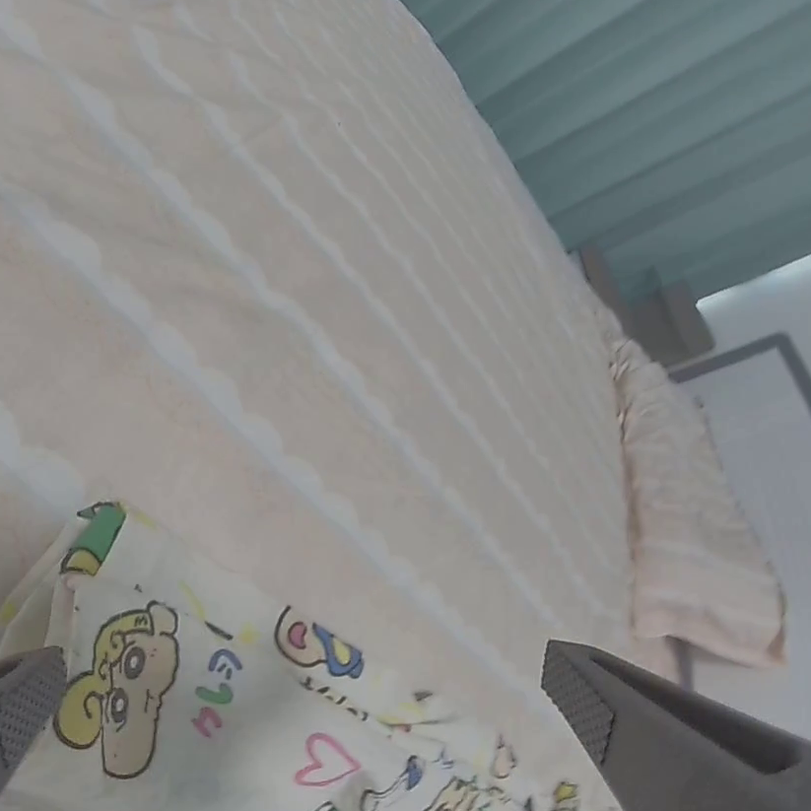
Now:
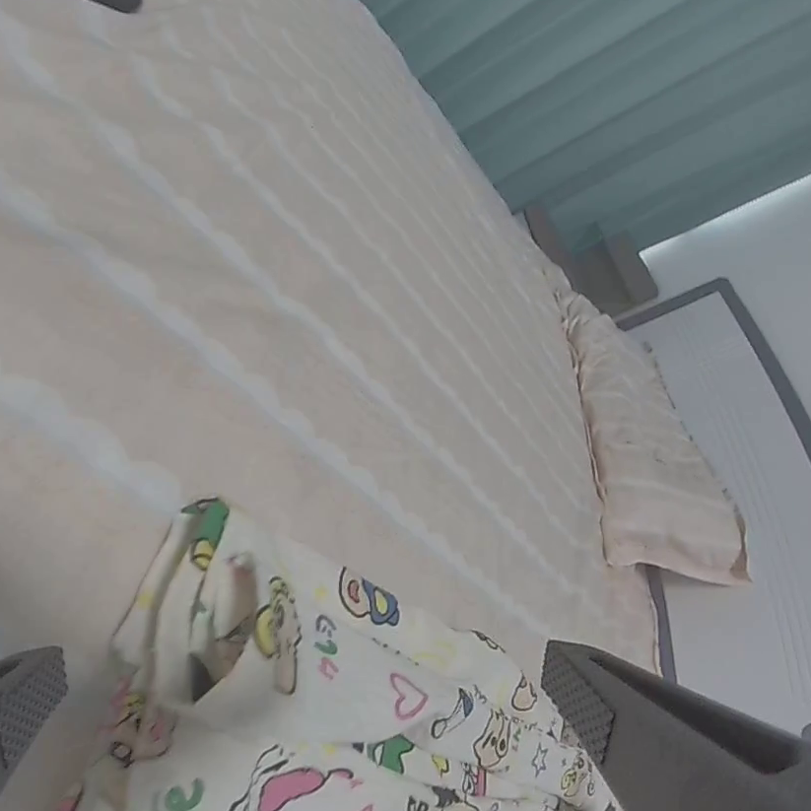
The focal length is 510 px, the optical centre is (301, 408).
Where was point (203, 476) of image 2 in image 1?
[118, 477]
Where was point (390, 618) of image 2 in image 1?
[351, 670]
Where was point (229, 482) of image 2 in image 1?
[153, 489]
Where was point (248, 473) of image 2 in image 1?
[183, 482]
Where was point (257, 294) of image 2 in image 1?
[235, 282]
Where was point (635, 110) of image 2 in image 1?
[698, 152]
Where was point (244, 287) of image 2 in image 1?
[220, 272]
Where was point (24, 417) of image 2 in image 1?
out of view
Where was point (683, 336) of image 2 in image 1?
[737, 393]
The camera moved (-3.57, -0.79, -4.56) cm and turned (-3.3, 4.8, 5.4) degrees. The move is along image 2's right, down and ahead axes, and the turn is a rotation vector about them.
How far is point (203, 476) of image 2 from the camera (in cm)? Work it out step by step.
Same point in image 1: (118, 477)
Lens distortion: small
Without the rotation = (118, 477) rotated by (3.3, -4.8, -5.4) degrees = (76, 469)
Parallax in x = 76 - 203 = -127 px
Pixels from centre = 76 - 301 = -225 px
Depth = (focal length * move right - pixels from centre * move ahead) / parallax = (510 * (-3.57) - (-225) * (-4.56)) / (-127) = (-1820.7 - 1026) / (-127) = -2846.7 / (-127) = 22.4 cm
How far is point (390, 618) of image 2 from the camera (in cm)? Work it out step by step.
Same point in image 1: (351, 670)
Lens distortion: too large to triangulate
Depth: about 26.2 cm
